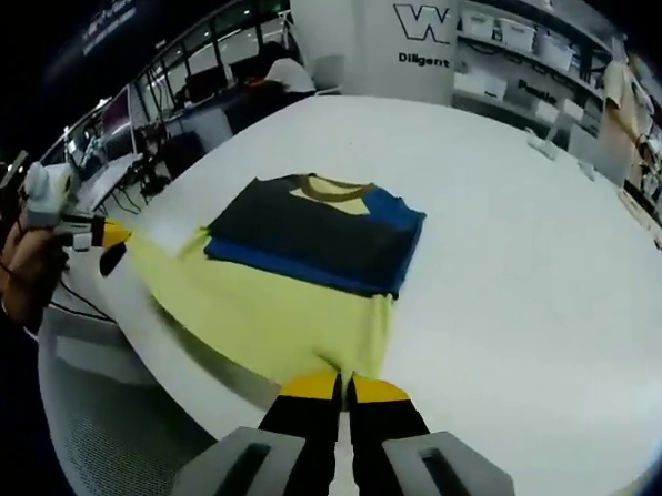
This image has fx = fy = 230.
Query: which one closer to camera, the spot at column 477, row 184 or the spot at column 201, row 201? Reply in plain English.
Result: Going with the spot at column 477, row 184.
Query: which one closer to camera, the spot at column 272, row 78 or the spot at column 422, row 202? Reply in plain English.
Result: Going with the spot at column 422, row 202.
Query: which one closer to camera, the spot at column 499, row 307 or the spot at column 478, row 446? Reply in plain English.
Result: Going with the spot at column 478, row 446.
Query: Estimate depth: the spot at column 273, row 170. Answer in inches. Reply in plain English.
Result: About 19.2 in.
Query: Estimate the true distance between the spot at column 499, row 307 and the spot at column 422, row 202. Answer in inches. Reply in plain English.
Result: It comes to 8.1 in.
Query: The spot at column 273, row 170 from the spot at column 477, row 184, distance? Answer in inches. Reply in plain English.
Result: That's roughly 16.7 in.
